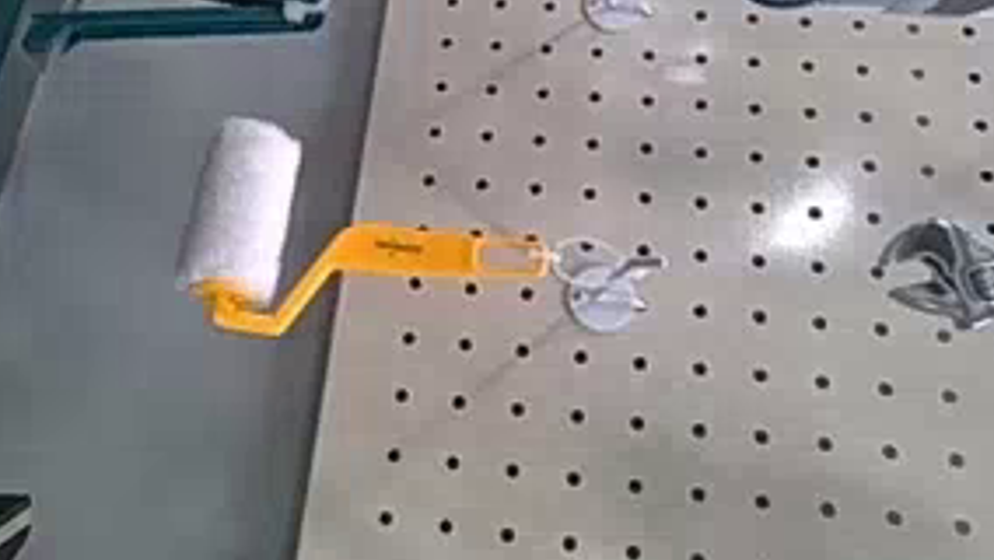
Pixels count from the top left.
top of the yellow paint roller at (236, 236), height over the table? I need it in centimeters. 12.9 cm
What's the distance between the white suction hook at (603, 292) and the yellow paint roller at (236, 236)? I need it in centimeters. 18.6 cm
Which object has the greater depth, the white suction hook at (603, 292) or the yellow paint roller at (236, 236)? the white suction hook
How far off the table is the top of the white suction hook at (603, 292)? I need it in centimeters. 5.0 cm
